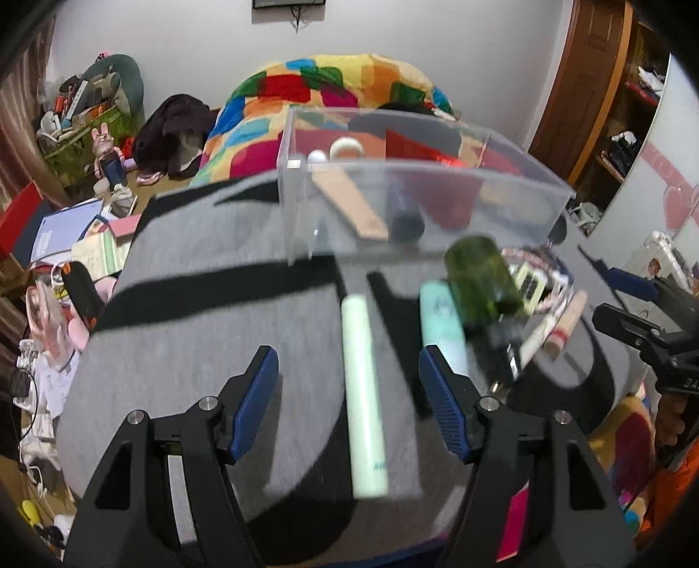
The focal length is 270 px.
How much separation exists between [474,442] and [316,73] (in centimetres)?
94.7

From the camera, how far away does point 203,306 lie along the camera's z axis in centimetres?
15.5

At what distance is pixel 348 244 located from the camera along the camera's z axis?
192mm

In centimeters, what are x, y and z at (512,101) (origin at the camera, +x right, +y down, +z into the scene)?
(136.6, -151.9, 156.1)

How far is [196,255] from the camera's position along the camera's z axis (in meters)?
0.182

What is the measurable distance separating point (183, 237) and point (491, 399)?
238mm

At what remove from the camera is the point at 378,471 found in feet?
0.310

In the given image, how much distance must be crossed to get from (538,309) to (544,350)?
3.5 cm

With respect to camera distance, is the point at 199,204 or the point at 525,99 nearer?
the point at 199,204

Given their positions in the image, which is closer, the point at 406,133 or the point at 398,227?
the point at 398,227

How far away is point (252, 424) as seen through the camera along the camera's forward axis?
77 millimetres

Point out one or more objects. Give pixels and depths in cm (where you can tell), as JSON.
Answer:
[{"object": "clear plastic box", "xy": [392, 206]}, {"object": "green jar", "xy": [480, 280], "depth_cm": 14.1}, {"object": "wooden door", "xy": [581, 88]}, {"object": "pale green tube", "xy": [362, 393], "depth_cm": 12.0}, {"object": "mint tube", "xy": [441, 323], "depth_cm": 14.5}]

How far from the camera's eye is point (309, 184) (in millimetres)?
147

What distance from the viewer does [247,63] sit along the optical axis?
3.679ft

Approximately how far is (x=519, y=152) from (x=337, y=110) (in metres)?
0.211

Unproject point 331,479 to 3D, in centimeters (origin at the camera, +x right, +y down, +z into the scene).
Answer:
(-0.8, 9.0, 9.8)

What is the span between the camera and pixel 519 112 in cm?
165.1
